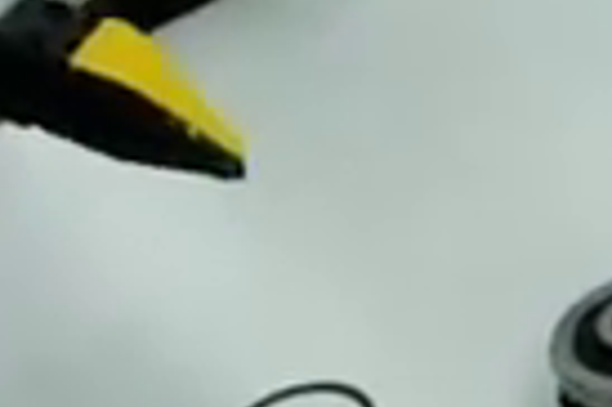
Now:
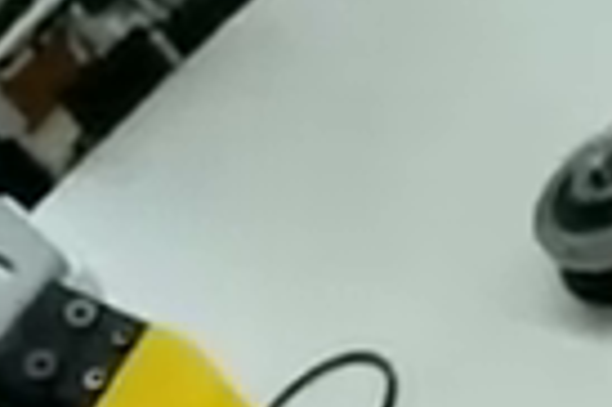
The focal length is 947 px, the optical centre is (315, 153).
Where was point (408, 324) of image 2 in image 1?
[401, 375]
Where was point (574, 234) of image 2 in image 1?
[586, 369]
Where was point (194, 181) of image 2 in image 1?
hidden
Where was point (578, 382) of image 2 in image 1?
out of view
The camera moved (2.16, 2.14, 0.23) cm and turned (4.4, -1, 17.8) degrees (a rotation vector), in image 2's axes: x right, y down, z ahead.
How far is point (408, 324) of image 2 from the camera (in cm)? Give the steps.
Match in image 1: (401, 375)
Lens distortion: small
Without the rotation = (401, 375) rotated by (-4.4, 1, -17.8) degrees = (496, 412)
Disparity in x = 496 - 408 = 88 px
Pixels from centre = 496 - 315 = 181 px
Depth = (focal length · move right - pixels from centre · move ahead) / disparity = (947 · 2.16 - 181 · 0.23) / 88 = (2045.52 - 41.63) / 88 = 2003.89 / 88 = 22.8 cm
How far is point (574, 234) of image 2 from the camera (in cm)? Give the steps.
Match in image 1: (586, 369)
Lens distortion: too large to triangulate
Estimated depth ≈ 17.2 cm
